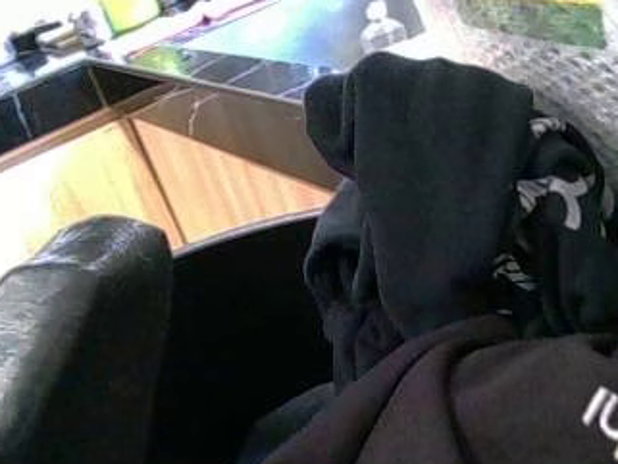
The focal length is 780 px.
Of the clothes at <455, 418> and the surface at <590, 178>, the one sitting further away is the surface at <590, 178>.
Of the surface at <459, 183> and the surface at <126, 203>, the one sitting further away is the surface at <126, 203>.
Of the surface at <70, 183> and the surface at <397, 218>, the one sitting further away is the surface at <70, 183>.
